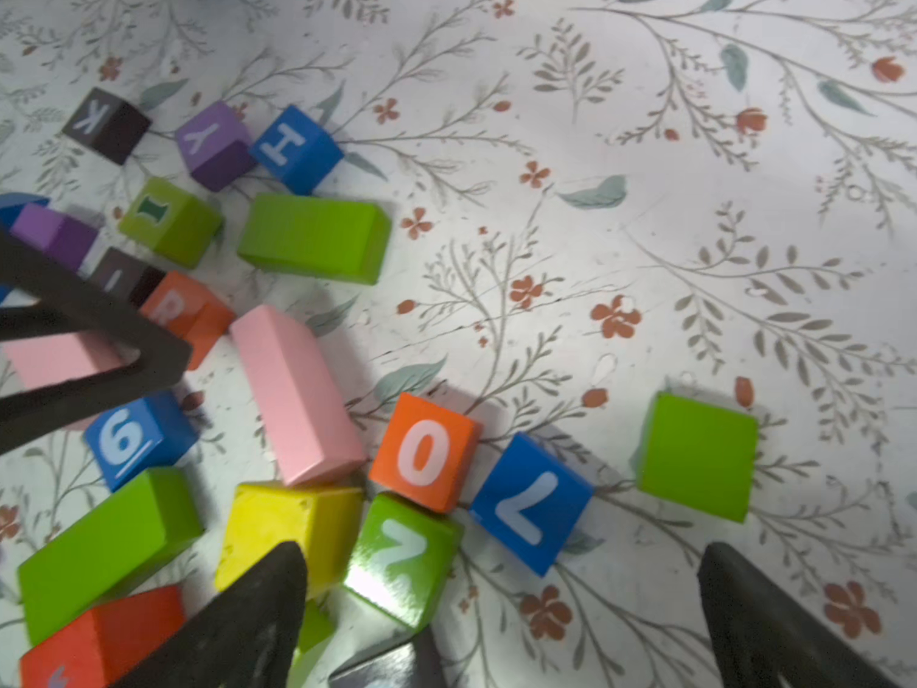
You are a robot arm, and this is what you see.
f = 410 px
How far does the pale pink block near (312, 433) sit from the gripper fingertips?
My estimate: 75 millimetres.
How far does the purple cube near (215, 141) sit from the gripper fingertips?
My estimate: 220 millimetres.
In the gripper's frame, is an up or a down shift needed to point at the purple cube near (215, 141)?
It's up.
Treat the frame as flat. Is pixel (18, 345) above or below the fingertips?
In the frame, pixel (18, 345) is above the fingertips.
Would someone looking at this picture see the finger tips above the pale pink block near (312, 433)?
No.
